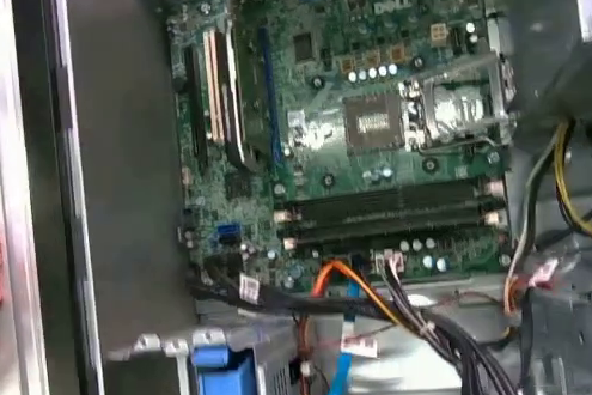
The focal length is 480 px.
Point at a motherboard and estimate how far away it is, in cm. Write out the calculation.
Position in the image: (342, 125)
Edge pixels: (179, 139), (507, 118)
Size in the image = sqrt((507 - 179)^2 + (139 - 118)^2) = 329 px
True size ≈ 24.8 cm
Distance = focal length * true size / size in the image = 480 * 24.8 / 329 = 36.2 cm
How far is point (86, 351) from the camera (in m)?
0.235
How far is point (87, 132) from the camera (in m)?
0.248
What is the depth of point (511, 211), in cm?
33.3
